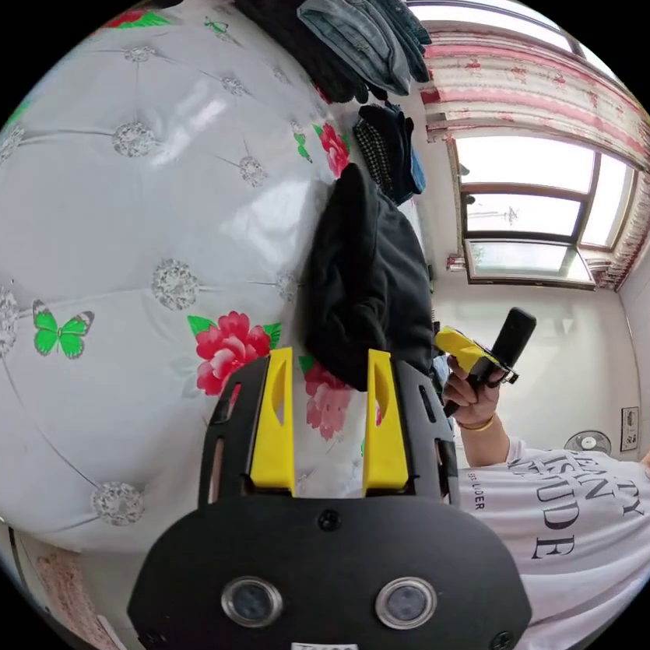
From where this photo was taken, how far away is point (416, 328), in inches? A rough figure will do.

18 in

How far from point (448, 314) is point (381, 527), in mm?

3303 mm

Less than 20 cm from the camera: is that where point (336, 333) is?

no

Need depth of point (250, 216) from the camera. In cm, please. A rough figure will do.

26 cm

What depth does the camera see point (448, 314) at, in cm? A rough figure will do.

283 cm

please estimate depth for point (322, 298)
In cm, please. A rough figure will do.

32 cm

